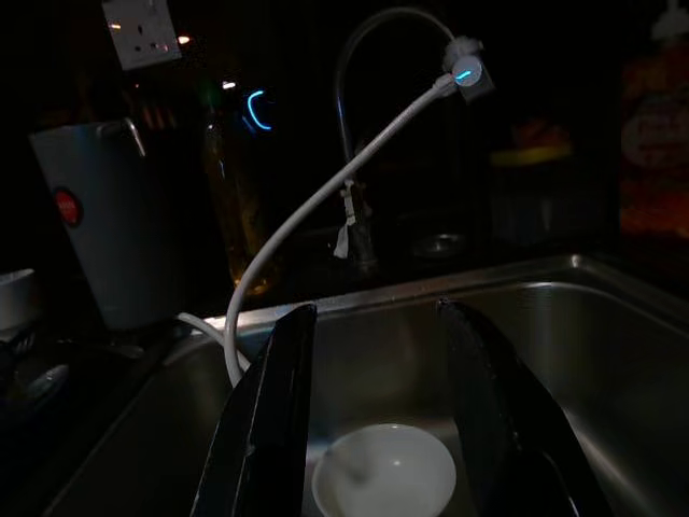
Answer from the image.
I want to know how far the bowl located at (385, 470) is from the camera. (Unit: metres) Leave out the unit. 0.509
I want to know how far the point at (116, 285) is from the camera. (Unit: metres) Leave out the unit. 0.513
I want to know how far the point at (576, 394) is from the camera. (Unit: metres) Leave out the unit. 0.492
I want to know how far the point at (425, 478) is from the camera. (Unit: metres) Leave out the unit. 0.480
I want to know how far the point at (348, 319) is from the camera. (Unit: metres) Leave out the unit. 0.525
I want to know how far the point at (364, 435) is from the camera. (Unit: metres) Leave out the unit. 0.542
How far is it from the bowl located at (385, 470) over to the point at (416, 386) in metres? Leave out the unit. 0.104
